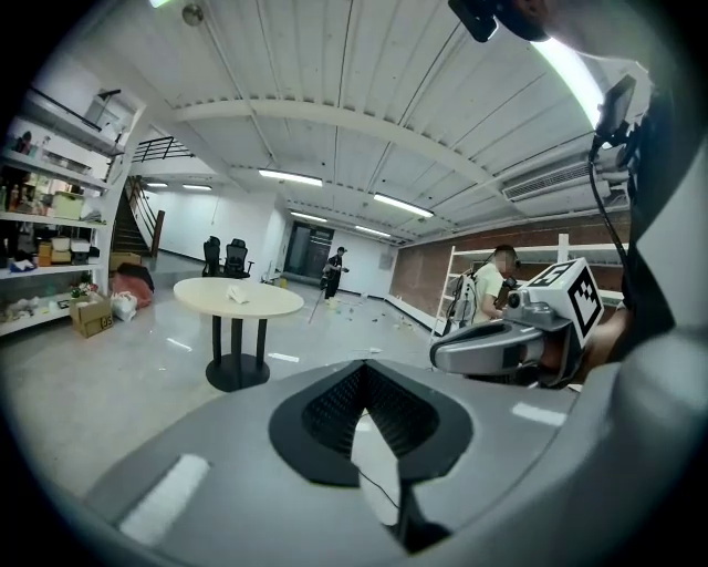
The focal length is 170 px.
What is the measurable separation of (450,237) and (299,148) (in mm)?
3984

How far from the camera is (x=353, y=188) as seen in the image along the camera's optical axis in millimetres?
3427

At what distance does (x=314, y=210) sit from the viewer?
16.798ft

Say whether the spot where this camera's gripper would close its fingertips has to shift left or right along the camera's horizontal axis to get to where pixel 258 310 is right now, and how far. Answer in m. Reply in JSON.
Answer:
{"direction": "left", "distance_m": 0.586}

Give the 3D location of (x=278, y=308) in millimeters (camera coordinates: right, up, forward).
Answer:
(-524, -184, 1010)

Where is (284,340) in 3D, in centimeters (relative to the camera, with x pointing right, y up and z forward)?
(-96.9, -79.0, 200.2)

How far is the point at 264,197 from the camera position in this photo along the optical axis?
4.210 m

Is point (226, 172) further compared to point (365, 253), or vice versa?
point (365, 253)

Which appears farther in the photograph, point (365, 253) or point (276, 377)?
point (365, 253)

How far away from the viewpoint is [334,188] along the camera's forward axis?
3.526 m

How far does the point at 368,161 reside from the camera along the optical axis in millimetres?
2351

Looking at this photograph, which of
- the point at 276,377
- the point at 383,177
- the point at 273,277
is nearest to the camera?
the point at 276,377

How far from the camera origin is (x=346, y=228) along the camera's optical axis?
5457 mm

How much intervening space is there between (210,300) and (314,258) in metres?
4.715

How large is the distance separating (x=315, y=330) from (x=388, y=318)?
241.0cm

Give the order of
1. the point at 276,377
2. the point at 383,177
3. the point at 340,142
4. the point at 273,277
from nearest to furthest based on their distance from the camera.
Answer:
the point at 276,377 → the point at 340,142 → the point at 383,177 → the point at 273,277

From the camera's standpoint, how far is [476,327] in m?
0.153

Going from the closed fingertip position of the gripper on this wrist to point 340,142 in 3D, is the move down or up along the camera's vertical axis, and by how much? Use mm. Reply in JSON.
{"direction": "up", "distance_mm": 2045}

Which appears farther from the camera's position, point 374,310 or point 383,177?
point 374,310

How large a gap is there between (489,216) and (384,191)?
230.8 cm

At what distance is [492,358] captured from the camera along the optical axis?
4.20 inches

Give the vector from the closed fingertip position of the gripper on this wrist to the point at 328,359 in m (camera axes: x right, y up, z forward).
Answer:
(-0.379, -0.889, 1.745)

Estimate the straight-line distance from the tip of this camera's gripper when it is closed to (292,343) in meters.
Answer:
2.187

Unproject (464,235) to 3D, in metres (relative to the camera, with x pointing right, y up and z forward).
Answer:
(2.527, 1.079, 3.589)

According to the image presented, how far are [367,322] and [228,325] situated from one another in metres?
2.665

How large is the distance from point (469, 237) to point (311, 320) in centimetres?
386.0

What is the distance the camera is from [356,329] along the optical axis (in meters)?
3.085
